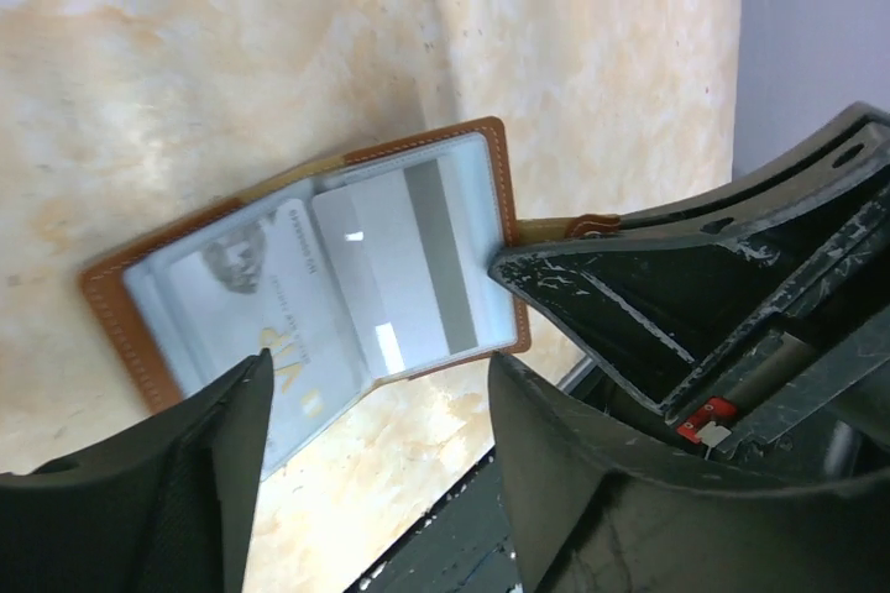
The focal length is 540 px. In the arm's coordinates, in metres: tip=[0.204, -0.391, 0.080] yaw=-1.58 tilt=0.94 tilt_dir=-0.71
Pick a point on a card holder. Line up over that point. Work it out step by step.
Card holder: at (346, 250)
Where the gripper would land: (279, 327)
Error right in the image ≈ 0.028 m
Error up in the image ≈ 0.025 m
Image right, in the arm's axes = (cos(yaw), sin(yaw)) = (cos(-1.58), sin(-1.58)) = (-0.009, -1.000)
Image up, in the arm's axes = (-sin(yaw), cos(yaw)) = (1.000, -0.009)
Move = error right · image right + error up · image up = 0.028 · (-0.009, -1.000) + 0.025 · (1.000, -0.009) = (0.025, -0.028) m
New position = tip + move = (0.204, -0.391) + (0.025, -0.028) = (0.229, -0.419) m
Length of the move = √(0.025² + (-0.028)²) = 0.038 m
Already lined up (within 0.02 m)? 0.038 ≥ 0.02, so no
